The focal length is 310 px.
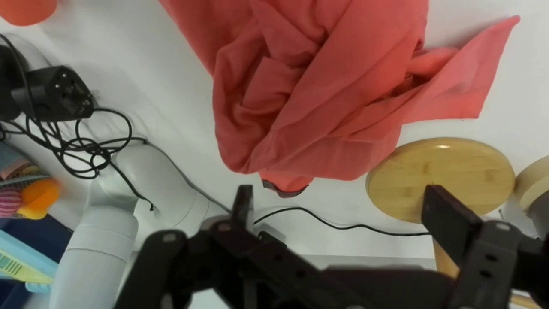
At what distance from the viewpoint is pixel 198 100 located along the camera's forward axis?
15.09 inches

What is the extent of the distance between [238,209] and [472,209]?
1.259ft

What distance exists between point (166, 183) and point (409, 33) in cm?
36.5

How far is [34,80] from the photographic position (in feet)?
1.152

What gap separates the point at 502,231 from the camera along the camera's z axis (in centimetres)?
11.3

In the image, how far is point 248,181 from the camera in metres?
0.487

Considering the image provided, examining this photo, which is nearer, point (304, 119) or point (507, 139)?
point (304, 119)

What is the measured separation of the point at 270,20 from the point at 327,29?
0.043 metres

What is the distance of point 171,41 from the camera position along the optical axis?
328 millimetres

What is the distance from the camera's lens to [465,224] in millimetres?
125

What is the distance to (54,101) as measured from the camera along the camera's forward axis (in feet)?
1.180

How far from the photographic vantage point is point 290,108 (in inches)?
9.59

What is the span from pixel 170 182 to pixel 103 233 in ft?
0.368

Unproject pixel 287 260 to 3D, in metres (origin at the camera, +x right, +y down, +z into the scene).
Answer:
(0.003, 0.030, 0.090)

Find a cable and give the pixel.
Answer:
(296, 208)

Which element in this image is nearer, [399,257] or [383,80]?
[383,80]

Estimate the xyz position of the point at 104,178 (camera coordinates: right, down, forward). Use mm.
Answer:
(-237, 32, 436)

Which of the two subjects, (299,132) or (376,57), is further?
(299,132)
